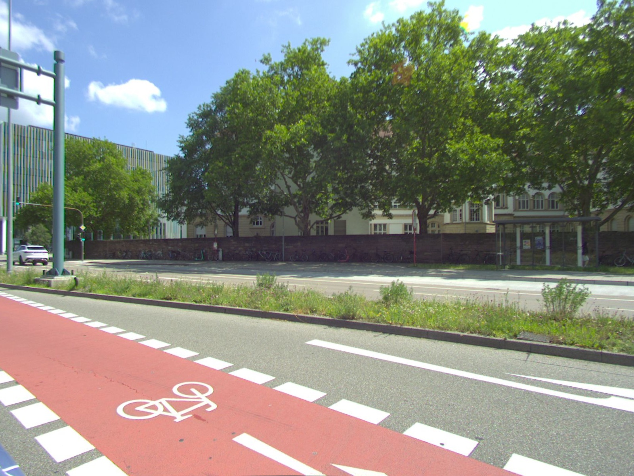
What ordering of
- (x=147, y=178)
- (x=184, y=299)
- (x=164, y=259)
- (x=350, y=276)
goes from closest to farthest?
(x=184, y=299) < (x=350, y=276) < (x=164, y=259) < (x=147, y=178)

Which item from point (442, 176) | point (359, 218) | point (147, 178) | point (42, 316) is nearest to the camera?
point (42, 316)

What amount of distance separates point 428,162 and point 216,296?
25692mm

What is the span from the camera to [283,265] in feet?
100

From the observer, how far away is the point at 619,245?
27.2 m

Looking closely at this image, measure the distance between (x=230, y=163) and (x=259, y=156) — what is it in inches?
98.5

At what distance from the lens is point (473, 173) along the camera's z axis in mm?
24206

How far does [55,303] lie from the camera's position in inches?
374

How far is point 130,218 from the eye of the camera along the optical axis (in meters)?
53.9

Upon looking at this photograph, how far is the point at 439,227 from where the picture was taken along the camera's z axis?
6006cm

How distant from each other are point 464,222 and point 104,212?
4849cm

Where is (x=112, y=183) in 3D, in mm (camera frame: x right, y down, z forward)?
(-26620, -6862, 49788)

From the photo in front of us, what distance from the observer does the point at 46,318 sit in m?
7.49

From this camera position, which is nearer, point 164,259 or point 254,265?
point 254,265

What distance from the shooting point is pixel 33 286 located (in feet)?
39.4

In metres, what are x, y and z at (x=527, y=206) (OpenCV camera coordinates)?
(34.16, -5.02, 66.64)

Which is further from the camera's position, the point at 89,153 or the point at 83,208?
the point at 89,153

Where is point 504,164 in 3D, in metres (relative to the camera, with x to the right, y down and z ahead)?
(10.49, -4.03, 22.96)

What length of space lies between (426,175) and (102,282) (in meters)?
20.2

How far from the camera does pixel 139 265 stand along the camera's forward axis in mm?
36276

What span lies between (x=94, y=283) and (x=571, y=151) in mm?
29311

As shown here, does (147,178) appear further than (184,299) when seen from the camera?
Yes

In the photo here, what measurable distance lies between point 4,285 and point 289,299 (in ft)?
35.5
